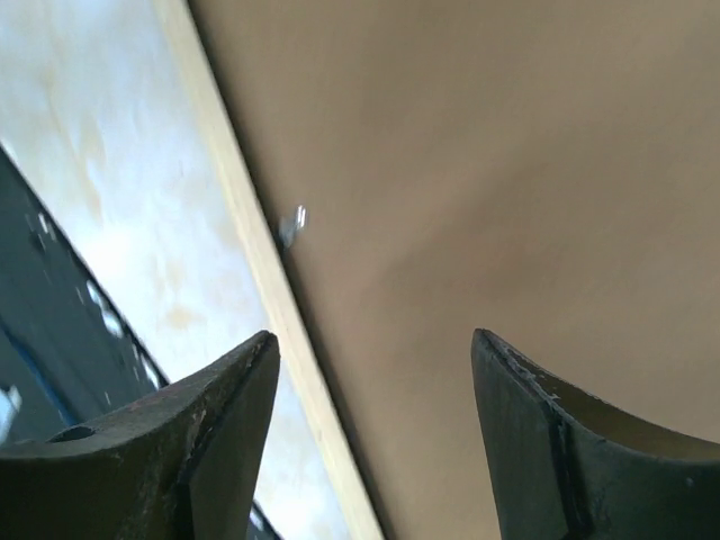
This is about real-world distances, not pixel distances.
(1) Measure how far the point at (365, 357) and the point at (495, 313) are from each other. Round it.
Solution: 0.06 m
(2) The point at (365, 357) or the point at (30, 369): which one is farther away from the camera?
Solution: the point at (30, 369)
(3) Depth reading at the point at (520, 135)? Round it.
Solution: 0.19 m
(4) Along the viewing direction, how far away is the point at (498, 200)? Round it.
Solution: 0.20 m
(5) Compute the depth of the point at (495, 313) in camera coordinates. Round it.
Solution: 0.21 m
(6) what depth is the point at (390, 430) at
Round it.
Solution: 0.22 m
